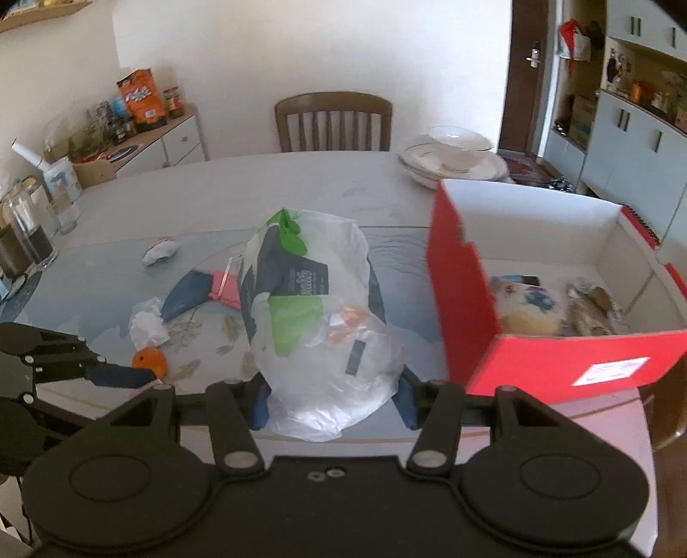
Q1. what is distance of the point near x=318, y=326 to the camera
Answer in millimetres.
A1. 110mm

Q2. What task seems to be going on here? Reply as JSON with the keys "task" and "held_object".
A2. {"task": "picking up items from the table, possibly to put them in the open box", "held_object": "plastic bag"}

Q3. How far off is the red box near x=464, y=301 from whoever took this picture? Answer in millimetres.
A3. 241mm

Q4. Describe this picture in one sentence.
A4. A black robot gripper holds a white plastic bag with green and grey markings over a dining table, beside an open red box with some items inside.

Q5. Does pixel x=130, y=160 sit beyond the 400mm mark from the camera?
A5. Yes

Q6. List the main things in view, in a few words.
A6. Gripper, plastic bag, red box, table, wooden chair, bowl, plates, crumpled scraps, cabinets, door

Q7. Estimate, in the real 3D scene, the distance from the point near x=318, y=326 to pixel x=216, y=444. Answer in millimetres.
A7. 57mm

